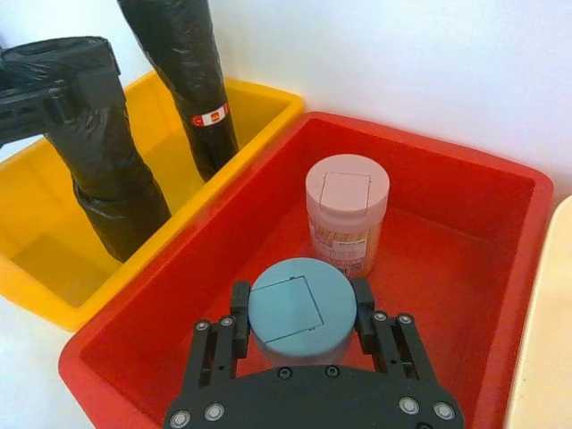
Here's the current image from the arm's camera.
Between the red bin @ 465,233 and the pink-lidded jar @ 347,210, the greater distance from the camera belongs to the red bin.
